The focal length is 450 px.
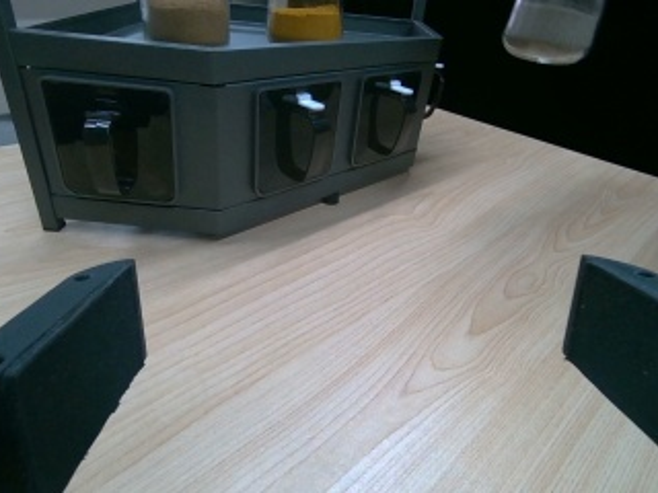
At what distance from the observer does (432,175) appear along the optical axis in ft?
1.883

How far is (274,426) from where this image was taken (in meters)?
0.240

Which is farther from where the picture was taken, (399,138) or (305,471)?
(399,138)

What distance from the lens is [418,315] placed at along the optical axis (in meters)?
0.334

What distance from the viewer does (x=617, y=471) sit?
0.788ft

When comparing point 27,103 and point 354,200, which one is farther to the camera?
point 354,200

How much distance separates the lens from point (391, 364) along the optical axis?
0.289 m

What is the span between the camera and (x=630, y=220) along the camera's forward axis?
520 mm

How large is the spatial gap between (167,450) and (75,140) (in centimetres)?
24.0

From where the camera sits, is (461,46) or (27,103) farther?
(461,46)

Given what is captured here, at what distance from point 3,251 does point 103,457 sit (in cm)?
22.3

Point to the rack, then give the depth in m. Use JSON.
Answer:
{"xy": [221, 155], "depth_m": 0.344}

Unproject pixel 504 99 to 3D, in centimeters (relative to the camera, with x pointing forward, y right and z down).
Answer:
(103.5, 39.9, -33.5)

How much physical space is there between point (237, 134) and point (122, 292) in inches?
11.08

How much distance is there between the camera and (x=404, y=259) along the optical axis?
39.9 cm

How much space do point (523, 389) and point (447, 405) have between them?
5.4 centimetres

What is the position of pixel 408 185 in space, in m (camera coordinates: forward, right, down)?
(0.540, 0.094, -0.072)

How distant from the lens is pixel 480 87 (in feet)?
3.536
